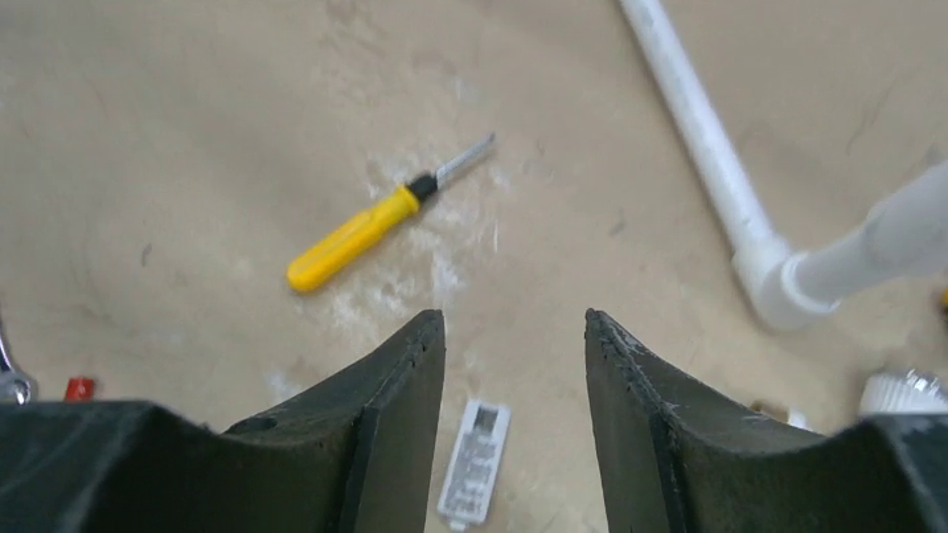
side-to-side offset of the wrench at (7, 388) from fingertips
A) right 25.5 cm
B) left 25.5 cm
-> B
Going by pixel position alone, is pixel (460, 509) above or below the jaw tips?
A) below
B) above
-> A
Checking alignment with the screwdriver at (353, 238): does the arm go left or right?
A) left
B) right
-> A
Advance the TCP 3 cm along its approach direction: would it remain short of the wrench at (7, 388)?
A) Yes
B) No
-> A
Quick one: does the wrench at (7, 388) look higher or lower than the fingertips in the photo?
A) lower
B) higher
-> A
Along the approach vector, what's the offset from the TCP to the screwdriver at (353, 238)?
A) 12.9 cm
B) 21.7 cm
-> A
